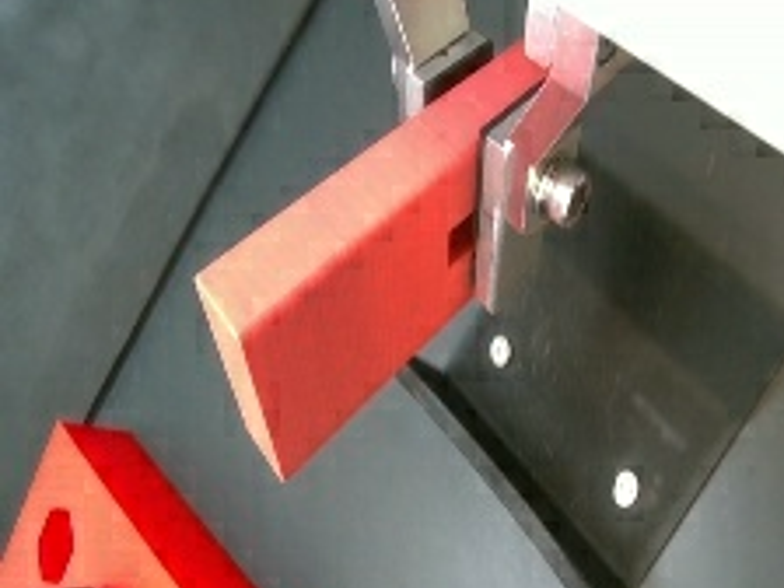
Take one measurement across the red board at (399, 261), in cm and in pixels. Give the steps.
Physical span ≈ 4.4 cm
Edge pixels: (324, 186), (453, 314)
Span in pixels = √((453 - 324)² + (314 - 186)²) = 182 px
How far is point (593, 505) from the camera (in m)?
0.245
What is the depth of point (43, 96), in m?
0.345
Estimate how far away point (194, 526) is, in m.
0.341
